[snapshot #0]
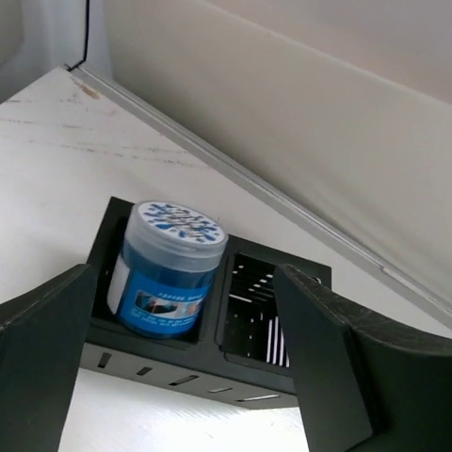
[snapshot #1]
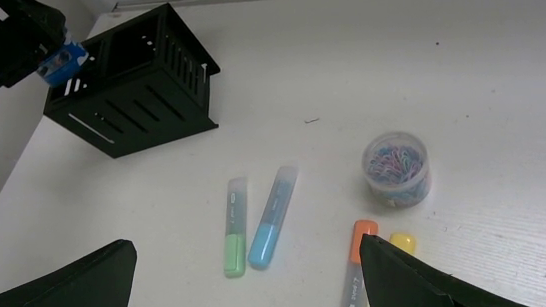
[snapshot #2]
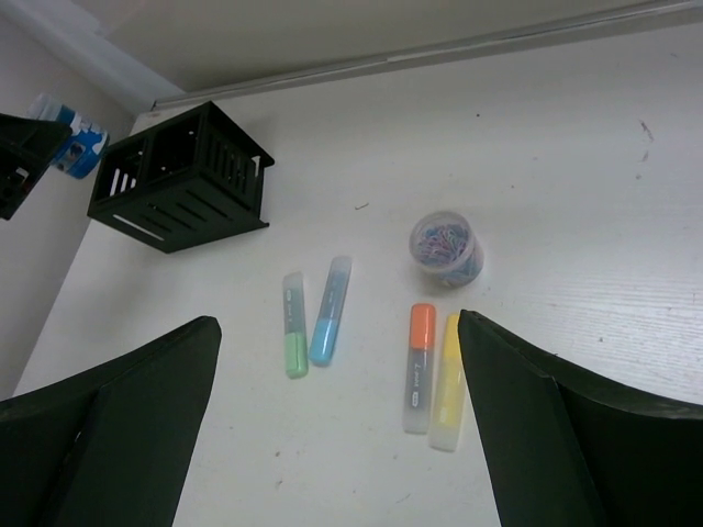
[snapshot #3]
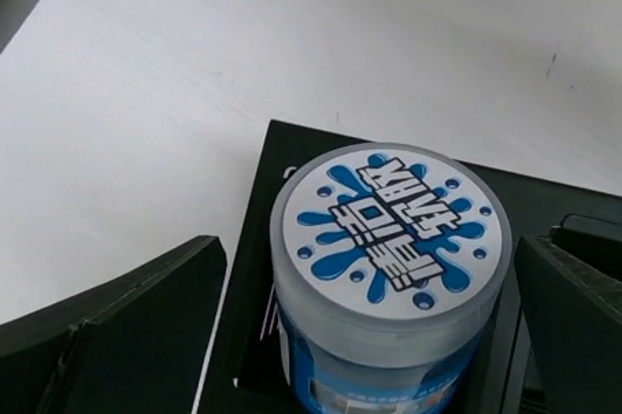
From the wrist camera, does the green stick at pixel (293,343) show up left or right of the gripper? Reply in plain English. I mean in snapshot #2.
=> To grasp the green stick at pixel (293,343), the jaws have to slide left.
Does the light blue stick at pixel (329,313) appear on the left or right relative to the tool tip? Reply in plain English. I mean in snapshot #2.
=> To grasp the light blue stick at pixel (329,313), the jaws have to slide left.
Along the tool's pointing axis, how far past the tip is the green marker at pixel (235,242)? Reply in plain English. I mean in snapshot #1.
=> The remaining forward travel before the fingers are even with the green marker at pixel (235,242) is 6 in.
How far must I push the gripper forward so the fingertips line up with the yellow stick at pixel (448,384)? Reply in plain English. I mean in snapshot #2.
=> The axial distance from the jaws to the yellow stick at pixel (448,384) is 3 in.
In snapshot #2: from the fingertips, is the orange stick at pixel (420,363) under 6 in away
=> No.
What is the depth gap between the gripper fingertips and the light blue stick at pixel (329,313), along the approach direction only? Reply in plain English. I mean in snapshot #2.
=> The along-axis distance from the fingertips to the light blue stick at pixel (329,313) works out to 7 in.
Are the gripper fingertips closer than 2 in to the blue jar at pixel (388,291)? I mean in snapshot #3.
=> Yes.
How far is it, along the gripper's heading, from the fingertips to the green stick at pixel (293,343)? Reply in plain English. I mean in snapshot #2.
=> The approach depth from the fingertips to the green stick at pixel (293,343) is about 6 in.
